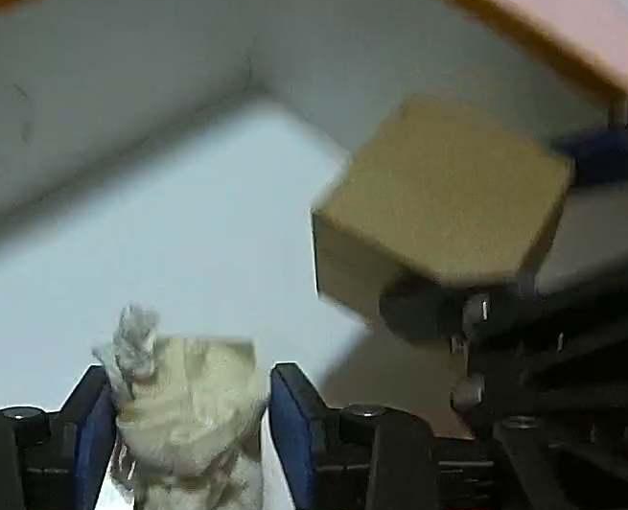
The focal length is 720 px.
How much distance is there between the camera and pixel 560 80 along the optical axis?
23.5 centimetres

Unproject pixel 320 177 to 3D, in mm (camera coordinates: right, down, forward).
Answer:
(3, -36, 335)

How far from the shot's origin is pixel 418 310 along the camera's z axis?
186 millimetres

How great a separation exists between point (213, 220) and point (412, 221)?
0.136m

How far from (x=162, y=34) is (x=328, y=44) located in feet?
0.243

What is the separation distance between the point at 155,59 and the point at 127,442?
0.215m

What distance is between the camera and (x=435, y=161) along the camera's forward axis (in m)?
0.202

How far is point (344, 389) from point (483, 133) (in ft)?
0.378

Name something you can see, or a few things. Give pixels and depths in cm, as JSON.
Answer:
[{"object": "pouch", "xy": [190, 434], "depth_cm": 13.3}]

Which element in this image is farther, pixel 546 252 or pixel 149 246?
pixel 149 246

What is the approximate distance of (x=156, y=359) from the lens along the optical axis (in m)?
0.143

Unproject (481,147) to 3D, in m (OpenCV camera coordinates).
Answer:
(0.049, -0.031, 0.204)

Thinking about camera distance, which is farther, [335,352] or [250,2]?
[250,2]

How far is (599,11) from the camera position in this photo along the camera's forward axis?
34.9 cm

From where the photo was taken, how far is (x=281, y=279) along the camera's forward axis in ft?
0.976

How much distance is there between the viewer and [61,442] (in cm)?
10.6

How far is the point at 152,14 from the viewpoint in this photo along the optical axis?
288 mm

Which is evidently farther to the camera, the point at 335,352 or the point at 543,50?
the point at 335,352
